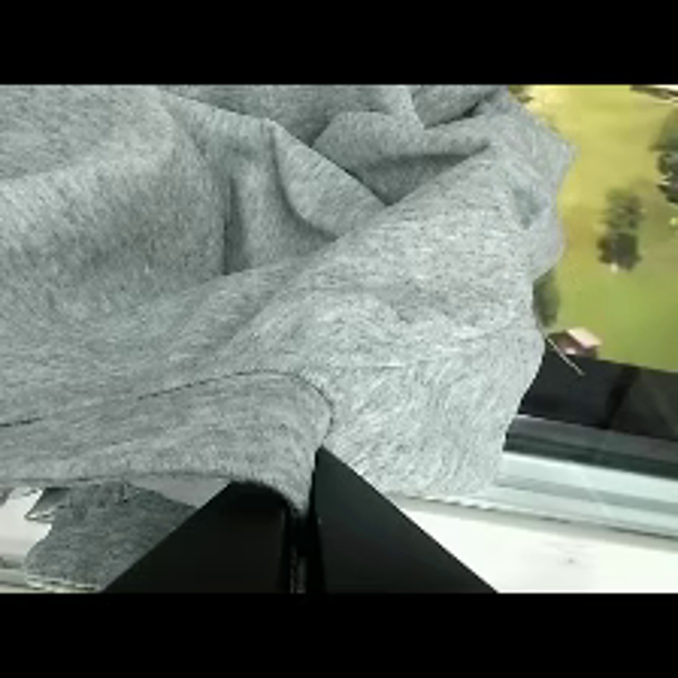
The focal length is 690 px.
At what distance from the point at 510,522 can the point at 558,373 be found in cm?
9.8

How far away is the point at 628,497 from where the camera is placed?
42.1 cm

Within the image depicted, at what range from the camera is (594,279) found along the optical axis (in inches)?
14.77

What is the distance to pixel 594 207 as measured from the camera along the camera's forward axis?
1.191 ft

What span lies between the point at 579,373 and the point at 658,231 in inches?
3.35

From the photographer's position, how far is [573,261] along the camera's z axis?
372mm

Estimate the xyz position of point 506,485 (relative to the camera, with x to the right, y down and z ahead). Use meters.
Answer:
(0.129, 0.066, 0.419)

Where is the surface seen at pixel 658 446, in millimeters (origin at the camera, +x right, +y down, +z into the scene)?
(214, 41, 409)

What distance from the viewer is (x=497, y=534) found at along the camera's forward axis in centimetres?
42.8

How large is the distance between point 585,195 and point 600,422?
0.431ft

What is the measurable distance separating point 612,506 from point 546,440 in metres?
0.063

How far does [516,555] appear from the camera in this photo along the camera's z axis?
1.420 feet

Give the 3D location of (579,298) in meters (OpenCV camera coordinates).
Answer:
(0.156, -0.043, 0.379)

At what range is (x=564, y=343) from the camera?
38.8 cm

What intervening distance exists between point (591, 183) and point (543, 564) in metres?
0.231

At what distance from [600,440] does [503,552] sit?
0.297 ft

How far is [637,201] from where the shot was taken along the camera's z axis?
362 millimetres

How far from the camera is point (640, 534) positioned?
429 mm
